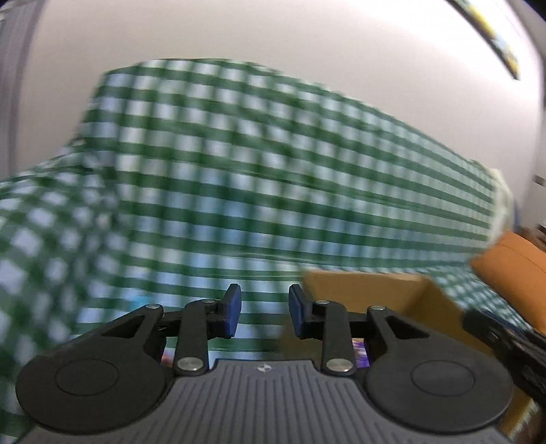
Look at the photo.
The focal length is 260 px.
estimated depth of the checked cloth at x=238, y=163:
20 inches
viewer distance to the box at x=385, y=290:
16 inches
camera-to-spot at x=331, y=75 distance:
25 inches
lens-to-spot at x=214, y=102 distance:
19 inches
